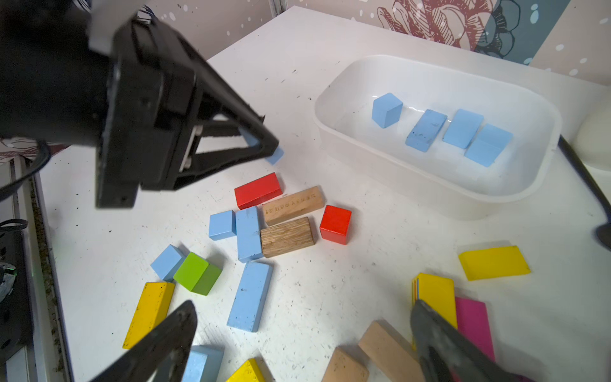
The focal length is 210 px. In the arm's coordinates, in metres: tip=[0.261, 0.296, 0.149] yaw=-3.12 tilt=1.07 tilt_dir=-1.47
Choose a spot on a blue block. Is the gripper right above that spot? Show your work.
Blue block: at (247, 309)
Spot straight below the gripper: (323, 331)
Gap right in the image ≈ -0.076 m
Gap up in the image ≈ 0.016 m
Image right, in the arm's axes = (cos(yaw), sin(yaw)) = (cos(-3.12), sin(-3.12)) = (-1.000, -0.022)
Image up, in the arm's axes = (-sin(yaw), cos(yaw)) = (0.022, -1.000)
Move = gap right × image right + gap up × image up = -0.076 × (-1.000, -0.022) + 0.016 × (0.022, -1.000) = (0.076, -0.014) m
Target = tip + move = (0.261, 0.296) + (0.076, -0.014) = (0.337, 0.282) m
Distance to move = √(0.076² + (-0.014)²) = 0.077 m
Lined up (within 0.02 m)? 0.077 ≥ 0.02, so no
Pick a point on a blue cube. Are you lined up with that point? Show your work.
Blue cube: at (387, 104)
Spot straight below the gripper: (323, 331)
Gap right in the image ≈ 0.104 m
Gap up in the image ≈ 0.258 m
Image right, in the arm's axes = (cos(yaw), sin(yaw)) = (cos(-3.12), sin(-3.12)) = (-1.000, -0.022)
Image up, in the arm's axes = (-sin(yaw), cos(yaw)) = (0.022, -1.000)
Move = gap right × image right + gap up × image up = 0.104 × (-1.000, -0.022) + 0.258 × (0.022, -1.000) = (-0.098, -0.260) m
Target = tip + move = (0.261, 0.296) + (-0.098, -0.260) = (0.163, 0.036) m
Distance to move = √((-0.098)² + (-0.260)²) = 0.278 m
Lined up (within 0.02 m)? 0.278 ≥ 0.02, so no
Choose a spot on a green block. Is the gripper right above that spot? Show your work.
Green block: at (196, 275)
Spot straight below the gripper: (323, 331)
Gap right in the image ≈ -0.132 m
Gap up in the image ≈ 0.045 m
Image right, in the arm's axes = (cos(yaw), sin(yaw)) = (cos(-3.12), sin(-3.12)) = (-1.000, -0.022)
Image up, in the arm's axes = (-sin(yaw), cos(yaw)) = (0.022, -1.000)
Move = gap right × image right + gap up × image up = -0.132 × (-1.000, -0.022) + 0.045 × (0.022, -1.000) = (0.133, -0.042) m
Target = tip + move = (0.261, 0.296) + (0.133, -0.042) = (0.394, 0.254) m
Distance to move = √(0.133² + (-0.042)²) = 0.139 m
Lined up (within 0.02 m)? 0.139 ≥ 0.02, so no
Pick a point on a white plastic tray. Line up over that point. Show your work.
White plastic tray: at (516, 174)
Spot straight below the gripper: (323, 331)
Gap right in the image ≈ 0.217 m
Gap up in the image ≈ 0.134 m
Image right, in the arm's axes = (cos(yaw), sin(yaw)) = (cos(-3.12), sin(-3.12)) = (-1.000, -0.022)
Image up, in the arm's axes = (-sin(yaw), cos(yaw)) = (0.022, -1.000)
Move = gap right × image right + gap up × image up = 0.217 × (-1.000, -0.022) + 0.134 × (0.022, -1.000) = (-0.214, -0.139) m
Target = tip + move = (0.261, 0.296) + (-0.214, -0.139) = (0.047, 0.157) m
Distance to move = √((-0.214)² + (-0.139)²) = 0.255 m
Lined up before the move (within 0.02 m)? 0.255 ≥ 0.02, so no
